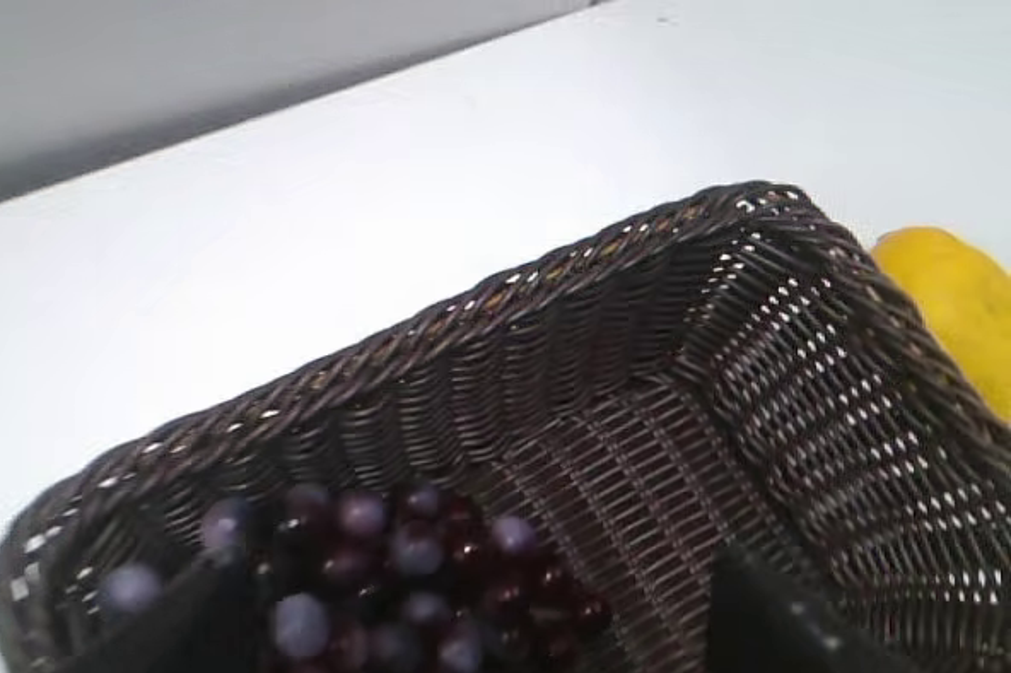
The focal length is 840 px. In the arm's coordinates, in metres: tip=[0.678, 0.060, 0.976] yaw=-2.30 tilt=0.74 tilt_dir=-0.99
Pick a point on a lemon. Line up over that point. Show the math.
Lemon: at (960, 289)
Going straight down, the gripper lands at: (338, 652)
Error right in the image ≈ 0.251 m
Error up in the image ≈ 0.152 m
Image right, in the arm's axes = (cos(yaw), sin(yaw)) = (cos(-2.30), sin(-2.30)) = (-0.666, -0.746)
Image up, in the arm's axes = (-sin(yaw), cos(yaw)) = (0.746, -0.666)
Move = error right * image right + error up * image up = 0.251 * (-0.666, -0.746) + 0.152 * (0.746, -0.666) = (-0.054, -0.288) m
Target = tip + move = (0.678, 0.060) + (-0.054, -0.288) = (0.624, -0.228) m
Length of the move = sqrt((-0.054)^2 + (-0.288)^2) = 0.293 m
Lined up to begin with (within 0.02 m)? 0.293 >= 0.02, so no
